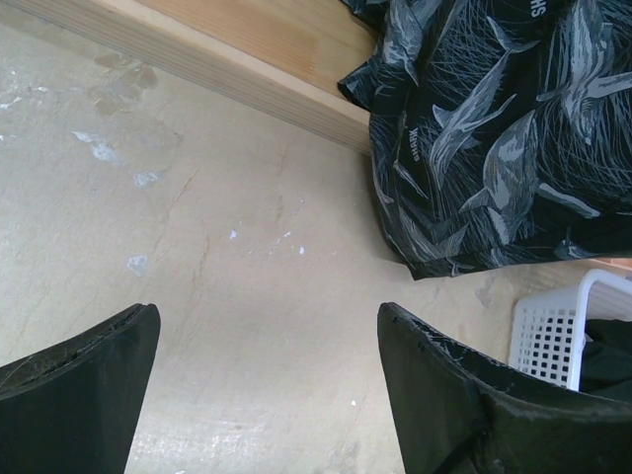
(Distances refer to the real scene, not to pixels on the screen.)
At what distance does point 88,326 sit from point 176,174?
0.453ft

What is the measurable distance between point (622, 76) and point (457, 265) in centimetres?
16.2

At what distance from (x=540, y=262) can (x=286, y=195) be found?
223 millimetres

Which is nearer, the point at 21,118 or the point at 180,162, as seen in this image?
the point at 21,118

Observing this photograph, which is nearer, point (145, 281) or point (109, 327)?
point (109, 327)

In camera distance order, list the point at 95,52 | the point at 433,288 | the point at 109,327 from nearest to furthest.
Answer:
the point at 109,327
the point at 95,52
the point at 433,288

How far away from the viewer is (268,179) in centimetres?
39.6

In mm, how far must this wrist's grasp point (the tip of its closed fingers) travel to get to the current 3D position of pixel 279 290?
250

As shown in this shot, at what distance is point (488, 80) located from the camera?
28.9 cm

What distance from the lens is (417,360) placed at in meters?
0.10

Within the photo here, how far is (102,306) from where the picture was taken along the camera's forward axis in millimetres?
312

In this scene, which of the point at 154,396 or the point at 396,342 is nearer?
the point at 396,342

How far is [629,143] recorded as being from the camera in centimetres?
20.6

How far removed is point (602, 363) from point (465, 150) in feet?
1.36

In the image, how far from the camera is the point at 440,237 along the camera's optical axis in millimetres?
330

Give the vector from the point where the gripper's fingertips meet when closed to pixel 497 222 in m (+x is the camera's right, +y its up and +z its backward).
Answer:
(0.134, 0.036, -0.135)

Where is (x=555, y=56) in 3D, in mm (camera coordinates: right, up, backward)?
(134, 101, -246)

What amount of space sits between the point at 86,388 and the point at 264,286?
0.30 metres

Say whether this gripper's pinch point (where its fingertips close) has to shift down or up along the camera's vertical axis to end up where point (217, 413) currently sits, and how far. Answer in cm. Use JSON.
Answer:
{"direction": "down", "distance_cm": 12.4}

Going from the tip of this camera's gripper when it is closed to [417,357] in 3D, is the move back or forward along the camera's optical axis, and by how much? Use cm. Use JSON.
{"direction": "back", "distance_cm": 4.2}

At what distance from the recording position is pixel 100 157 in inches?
12.52

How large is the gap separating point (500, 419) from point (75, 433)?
0.08 meters

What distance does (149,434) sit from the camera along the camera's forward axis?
1.067 ft

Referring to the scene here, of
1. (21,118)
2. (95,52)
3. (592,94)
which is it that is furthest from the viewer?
(95,52)

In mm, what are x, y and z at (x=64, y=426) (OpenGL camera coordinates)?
(-51, -38, -82)

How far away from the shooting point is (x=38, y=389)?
0.07 m

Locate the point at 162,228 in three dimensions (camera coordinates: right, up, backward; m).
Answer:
(-0.126, 0.007, -0.341)
